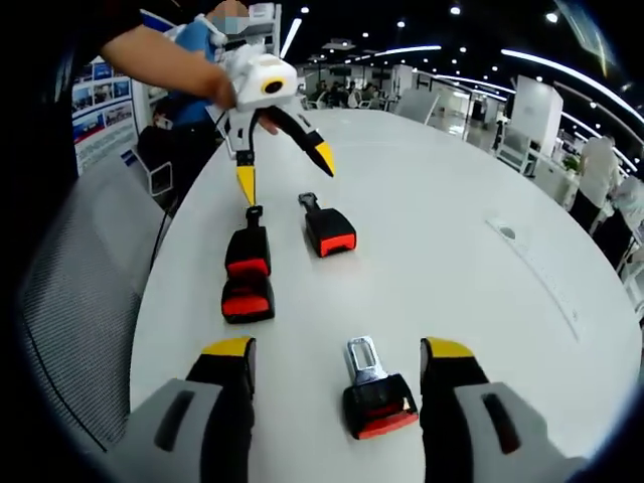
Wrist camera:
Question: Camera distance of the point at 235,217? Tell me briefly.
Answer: Looks like 12.8 inches.

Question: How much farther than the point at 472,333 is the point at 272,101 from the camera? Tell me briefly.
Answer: The point at 272,101 is 1.5 inches farther back.

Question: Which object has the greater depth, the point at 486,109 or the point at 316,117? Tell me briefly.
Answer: the point at 486,109

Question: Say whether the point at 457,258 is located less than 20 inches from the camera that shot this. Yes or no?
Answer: yes

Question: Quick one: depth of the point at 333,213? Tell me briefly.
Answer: The depth is 11.1 inches.

